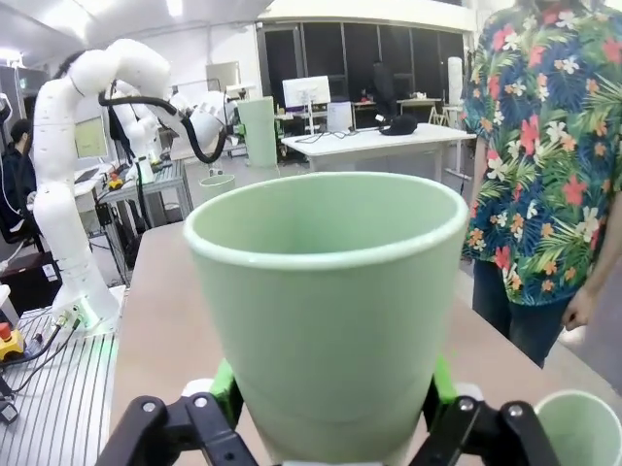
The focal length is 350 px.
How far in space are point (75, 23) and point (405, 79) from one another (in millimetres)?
5728

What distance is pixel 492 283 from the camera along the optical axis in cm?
79.9

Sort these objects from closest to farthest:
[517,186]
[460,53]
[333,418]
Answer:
1. [333,418]
2. [517,186]
3. [460,53]

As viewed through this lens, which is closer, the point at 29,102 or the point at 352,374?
the point at 352,374

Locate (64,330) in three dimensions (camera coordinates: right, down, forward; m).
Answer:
(-0.653, 0.234, 0.746)

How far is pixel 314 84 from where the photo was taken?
494.7cm

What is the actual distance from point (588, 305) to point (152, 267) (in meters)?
1.014

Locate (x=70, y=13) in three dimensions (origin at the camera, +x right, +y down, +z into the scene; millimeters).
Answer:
(-2977, -2833, 2897)

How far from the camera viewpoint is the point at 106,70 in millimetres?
609

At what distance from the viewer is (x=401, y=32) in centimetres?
567.1

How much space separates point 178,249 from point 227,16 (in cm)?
551.4

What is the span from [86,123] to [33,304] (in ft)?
5.507

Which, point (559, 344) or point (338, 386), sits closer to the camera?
point (338, 386)

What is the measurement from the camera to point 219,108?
2.838 feet

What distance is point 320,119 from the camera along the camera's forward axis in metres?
5.428

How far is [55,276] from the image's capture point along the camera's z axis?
176.7 centimetres

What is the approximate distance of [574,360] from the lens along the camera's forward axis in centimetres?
138.0

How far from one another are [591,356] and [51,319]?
235.5 cm

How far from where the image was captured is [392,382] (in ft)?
0.276

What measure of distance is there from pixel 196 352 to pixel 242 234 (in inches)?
18.54

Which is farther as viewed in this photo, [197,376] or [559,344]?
[559,344]

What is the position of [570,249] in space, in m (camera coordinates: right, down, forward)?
(0.496, 0.015, 0.542)

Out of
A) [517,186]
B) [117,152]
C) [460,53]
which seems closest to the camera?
[517,186]
